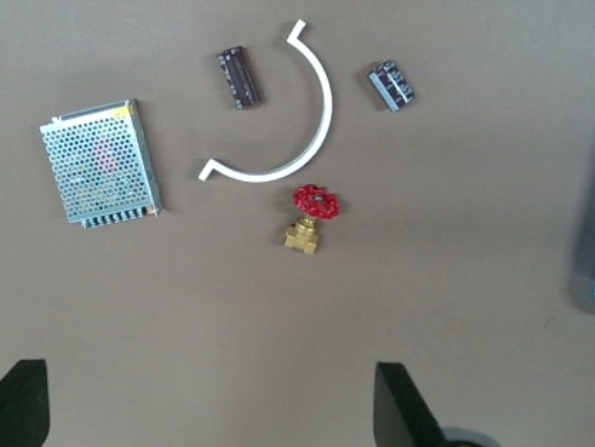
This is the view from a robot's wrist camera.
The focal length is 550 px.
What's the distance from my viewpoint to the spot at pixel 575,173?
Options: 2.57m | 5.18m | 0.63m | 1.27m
0.63m
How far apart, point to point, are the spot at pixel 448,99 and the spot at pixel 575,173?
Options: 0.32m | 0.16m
0.16m
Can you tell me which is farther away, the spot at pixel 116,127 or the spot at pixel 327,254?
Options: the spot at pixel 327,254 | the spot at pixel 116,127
the spot at pixel 327,254
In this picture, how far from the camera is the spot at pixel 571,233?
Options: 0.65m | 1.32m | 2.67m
0.65m
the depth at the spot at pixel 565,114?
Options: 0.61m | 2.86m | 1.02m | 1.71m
0.61m
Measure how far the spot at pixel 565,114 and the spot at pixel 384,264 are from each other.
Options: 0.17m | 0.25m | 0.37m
0.25m
